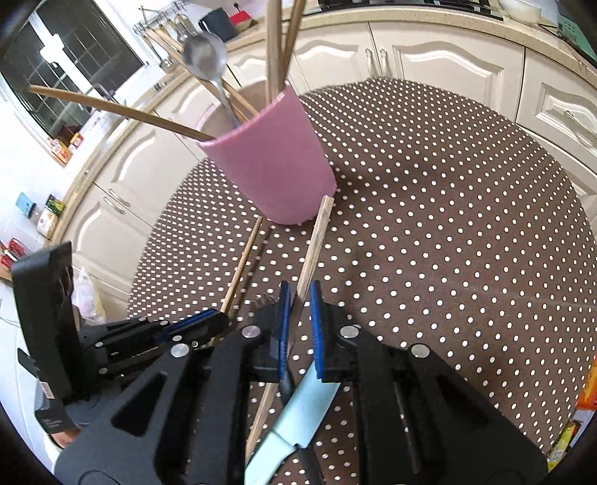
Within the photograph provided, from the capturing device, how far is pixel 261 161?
14.7cm

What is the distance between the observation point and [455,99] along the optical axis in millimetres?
209

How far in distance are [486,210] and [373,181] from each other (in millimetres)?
105

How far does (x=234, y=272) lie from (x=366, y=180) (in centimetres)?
14.7

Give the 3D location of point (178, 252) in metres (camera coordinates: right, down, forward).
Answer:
(-0.147, 0.027, 0.250)

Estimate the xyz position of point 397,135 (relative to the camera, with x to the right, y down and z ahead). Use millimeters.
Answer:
(102, -98, 210)

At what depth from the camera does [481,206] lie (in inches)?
5.64

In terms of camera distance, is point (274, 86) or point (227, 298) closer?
point (274, 86)

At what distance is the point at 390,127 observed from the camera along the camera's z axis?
0.722ft

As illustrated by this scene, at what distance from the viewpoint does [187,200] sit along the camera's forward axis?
29.6 centimetres

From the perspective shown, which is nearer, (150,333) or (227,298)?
(150,333)

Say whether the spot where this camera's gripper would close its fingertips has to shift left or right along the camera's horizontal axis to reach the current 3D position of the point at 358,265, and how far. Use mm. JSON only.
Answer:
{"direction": "right", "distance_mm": 41}

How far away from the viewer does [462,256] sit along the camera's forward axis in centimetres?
13.4

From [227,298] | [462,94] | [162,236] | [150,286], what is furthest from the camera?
[462,94]

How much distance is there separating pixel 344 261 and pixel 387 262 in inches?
1.29

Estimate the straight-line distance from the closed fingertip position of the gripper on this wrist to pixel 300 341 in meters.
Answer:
0.049

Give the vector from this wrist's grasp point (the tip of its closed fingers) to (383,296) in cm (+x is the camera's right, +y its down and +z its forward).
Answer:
(5.6, 0.9, 1.6)

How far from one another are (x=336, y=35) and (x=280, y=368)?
2.430 feet

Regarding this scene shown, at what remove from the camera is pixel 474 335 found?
10.6 centimetres

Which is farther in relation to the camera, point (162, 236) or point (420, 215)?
point (162, 236)

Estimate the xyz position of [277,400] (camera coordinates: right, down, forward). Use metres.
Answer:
(-0.016, 0.122, 0.131)

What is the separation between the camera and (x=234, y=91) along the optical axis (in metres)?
0.154

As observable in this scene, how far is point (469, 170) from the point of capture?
16.1 cm

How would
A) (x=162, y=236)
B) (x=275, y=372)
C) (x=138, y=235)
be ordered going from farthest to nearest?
(x=138, y=235) → (x=162, y=236) → (x=275, y=372)

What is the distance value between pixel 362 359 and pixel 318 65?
0.821 metres

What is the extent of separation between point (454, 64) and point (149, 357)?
2.277 feet

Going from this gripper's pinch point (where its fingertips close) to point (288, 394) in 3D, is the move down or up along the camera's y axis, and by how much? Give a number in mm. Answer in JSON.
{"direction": "down", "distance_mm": 74}
